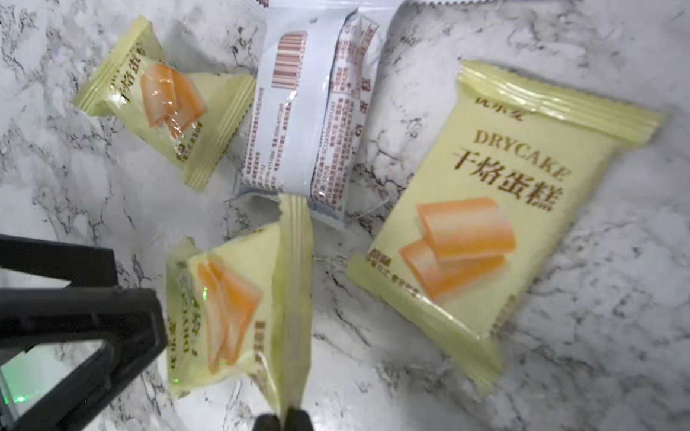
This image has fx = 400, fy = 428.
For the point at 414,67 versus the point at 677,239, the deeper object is the point at 414,67.
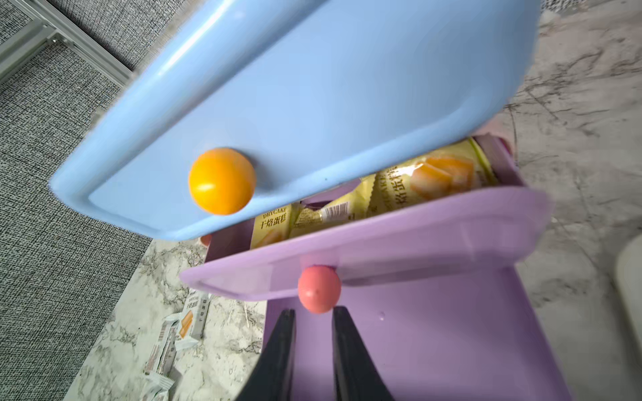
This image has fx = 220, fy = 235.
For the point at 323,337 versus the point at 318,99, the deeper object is the point at 323,337.
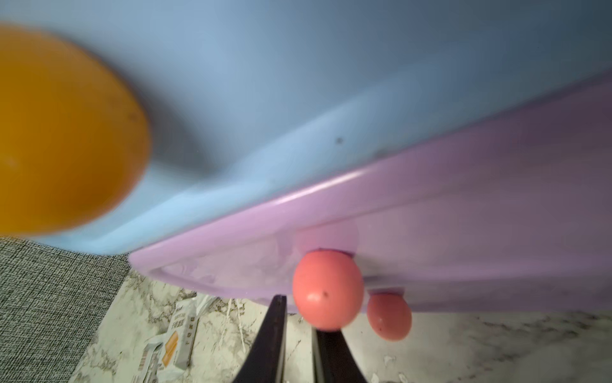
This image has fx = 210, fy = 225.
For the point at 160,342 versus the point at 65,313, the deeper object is the point at 65,313.
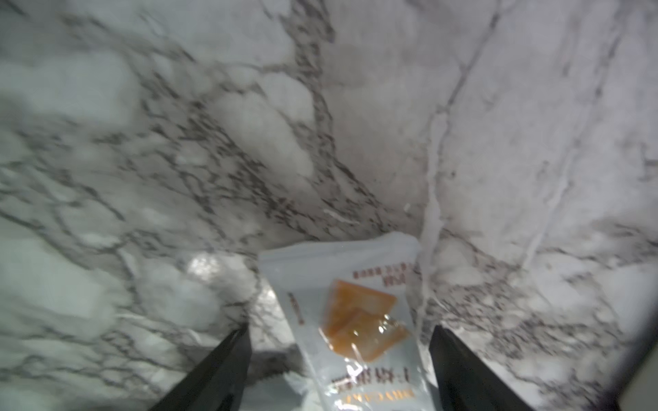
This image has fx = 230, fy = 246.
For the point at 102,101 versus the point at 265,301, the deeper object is the point at 265,301.
